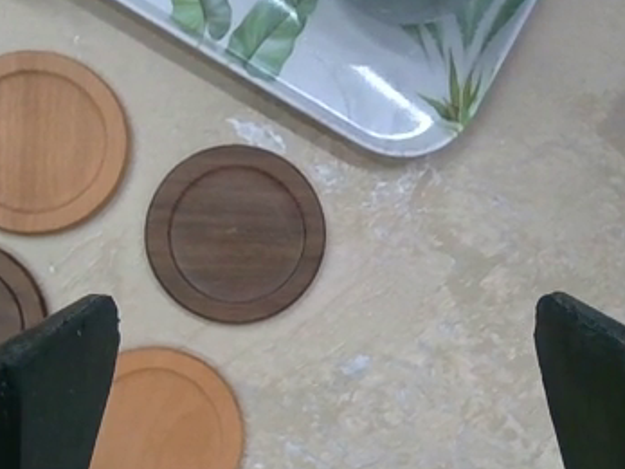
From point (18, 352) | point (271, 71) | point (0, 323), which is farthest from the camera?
point (271, 71)

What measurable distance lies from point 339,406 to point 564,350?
24.7 cm

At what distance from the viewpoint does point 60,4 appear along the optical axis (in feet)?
1.17

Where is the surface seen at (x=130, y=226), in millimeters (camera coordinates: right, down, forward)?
(-91, -4, 356)

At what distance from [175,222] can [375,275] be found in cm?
10.6

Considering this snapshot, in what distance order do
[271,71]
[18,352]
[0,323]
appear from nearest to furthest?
[18,352], [0,323], [271,71]

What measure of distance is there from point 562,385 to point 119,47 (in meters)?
0.30

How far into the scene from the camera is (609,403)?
0.11 meters

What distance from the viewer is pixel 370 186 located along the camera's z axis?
1.232 feet

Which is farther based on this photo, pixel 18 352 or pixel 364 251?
pixel 364 251

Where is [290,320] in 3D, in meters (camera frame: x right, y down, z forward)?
(-0.011, 0.044, 0.365)

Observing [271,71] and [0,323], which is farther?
[271,71]

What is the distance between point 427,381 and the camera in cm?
37.4

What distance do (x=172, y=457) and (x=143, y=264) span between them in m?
0.10

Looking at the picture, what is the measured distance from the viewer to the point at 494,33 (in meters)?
0.38

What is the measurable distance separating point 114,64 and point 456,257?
0.20 metres

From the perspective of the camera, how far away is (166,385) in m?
0.35

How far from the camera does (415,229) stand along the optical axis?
0.38 metres

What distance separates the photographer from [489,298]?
382 millimetres

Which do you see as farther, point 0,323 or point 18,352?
point 0,323

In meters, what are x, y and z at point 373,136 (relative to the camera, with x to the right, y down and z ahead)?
(0.032, -0.051, 0.371)

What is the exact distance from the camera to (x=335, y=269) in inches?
14.57

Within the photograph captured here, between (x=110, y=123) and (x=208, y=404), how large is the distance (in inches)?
5.78
